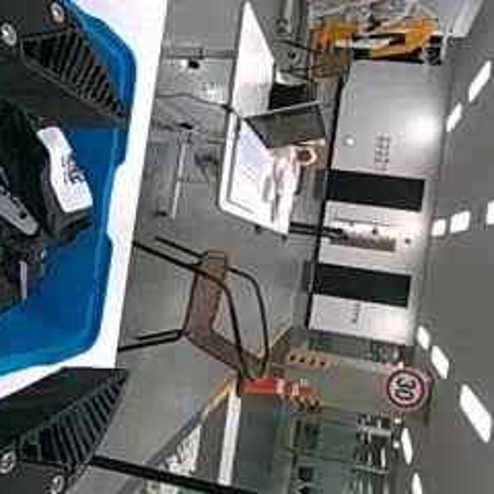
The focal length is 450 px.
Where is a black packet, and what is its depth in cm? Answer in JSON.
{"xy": [25, 143], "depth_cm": 35.9}
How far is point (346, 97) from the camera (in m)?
9.154
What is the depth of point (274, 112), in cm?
129.5
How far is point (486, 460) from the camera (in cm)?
467.9
